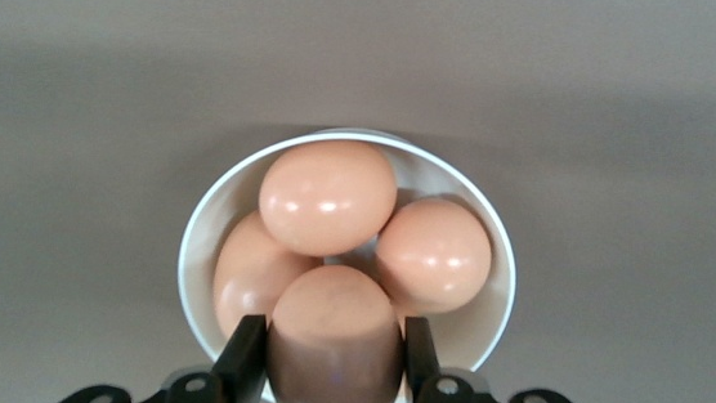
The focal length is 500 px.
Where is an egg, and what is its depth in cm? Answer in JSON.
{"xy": [329, 192], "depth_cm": 16.9}
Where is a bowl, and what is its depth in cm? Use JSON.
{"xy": [468, 331], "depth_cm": 19.4}
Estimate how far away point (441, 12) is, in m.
0.187
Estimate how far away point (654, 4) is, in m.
0.185
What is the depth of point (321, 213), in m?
0.168
